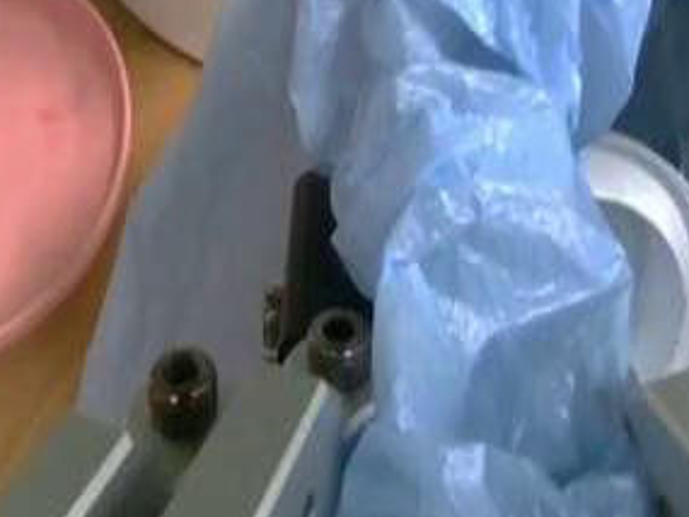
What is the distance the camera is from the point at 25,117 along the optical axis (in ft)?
1.493

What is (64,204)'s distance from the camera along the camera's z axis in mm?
436

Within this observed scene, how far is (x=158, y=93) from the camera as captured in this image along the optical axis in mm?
484

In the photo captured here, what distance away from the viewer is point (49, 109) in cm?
45.7
